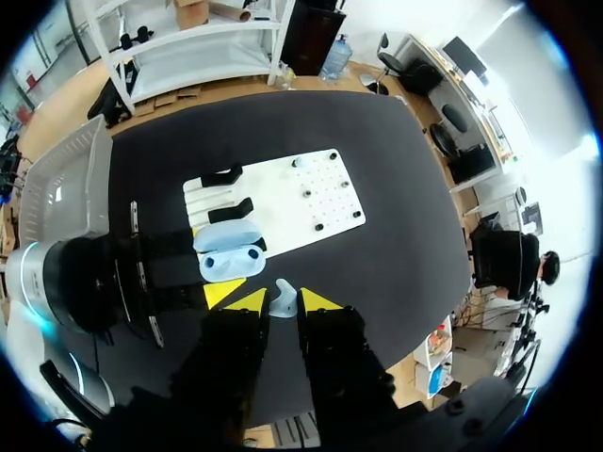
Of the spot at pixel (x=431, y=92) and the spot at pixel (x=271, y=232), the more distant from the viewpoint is the spot at pixel (x=431, y=92).
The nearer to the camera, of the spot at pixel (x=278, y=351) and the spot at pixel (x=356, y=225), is the spot at pixel (x=278, y=351).
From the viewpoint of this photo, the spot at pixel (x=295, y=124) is 37.8 cm away.
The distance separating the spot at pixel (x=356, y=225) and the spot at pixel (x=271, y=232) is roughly 15.4 cm.
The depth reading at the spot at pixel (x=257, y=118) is 36.3 cm.
